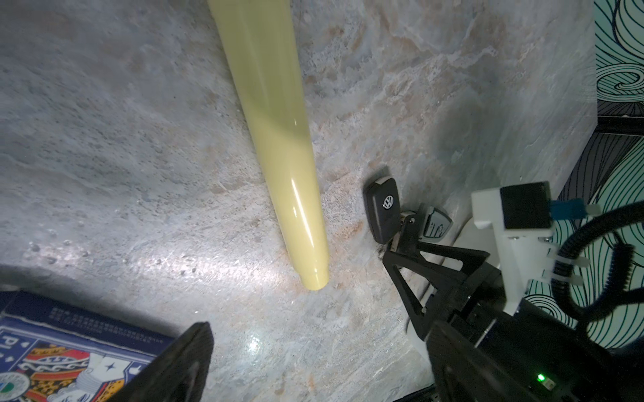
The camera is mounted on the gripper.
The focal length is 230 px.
[request] What horizontal-and-vertical displacement aligns the gripper with the black flip key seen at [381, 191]? I need it in millimeters.
[reply] right by 56, then up by 7
[request] Where along the depth axis is the black flip key, counting from the camera? I need it in millimeters.
[reply] 201
